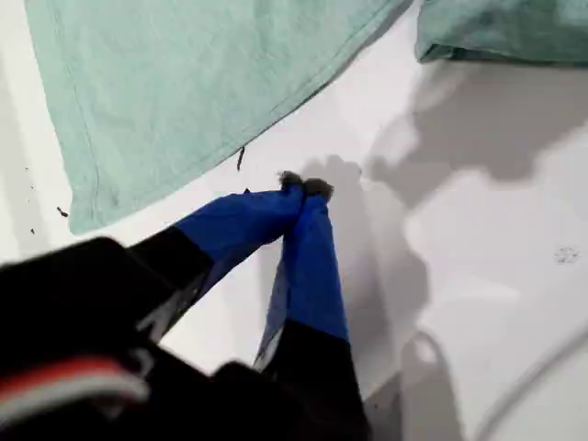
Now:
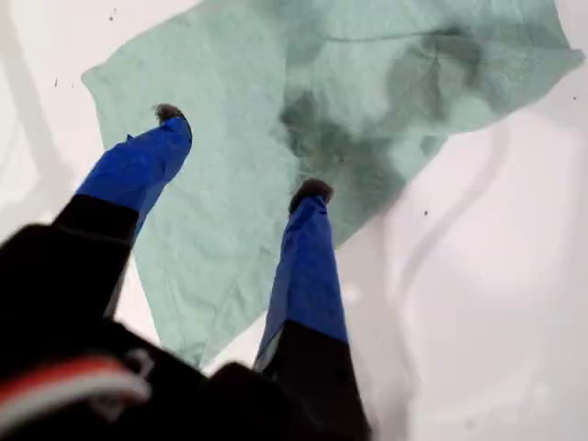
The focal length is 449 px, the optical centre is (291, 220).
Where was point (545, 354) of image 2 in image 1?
out of view
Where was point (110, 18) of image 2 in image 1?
out of view
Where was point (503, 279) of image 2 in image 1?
out of view
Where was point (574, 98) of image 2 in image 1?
out of view
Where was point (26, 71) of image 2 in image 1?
out of view
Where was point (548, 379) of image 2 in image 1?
out of view
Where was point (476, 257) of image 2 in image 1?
out of view
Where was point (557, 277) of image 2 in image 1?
out of view
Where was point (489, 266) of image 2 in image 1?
out of view
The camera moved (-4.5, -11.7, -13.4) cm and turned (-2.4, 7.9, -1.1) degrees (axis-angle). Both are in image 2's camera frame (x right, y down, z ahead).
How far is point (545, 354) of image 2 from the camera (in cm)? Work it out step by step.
Match in image 1: out of view, so can't triangulate
Depth by eye ≈ 27.4 cm
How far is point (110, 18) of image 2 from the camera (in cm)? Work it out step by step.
Match in image 1: out of view, so can't triangulate
Depth by eye ≈ 36.8 cm
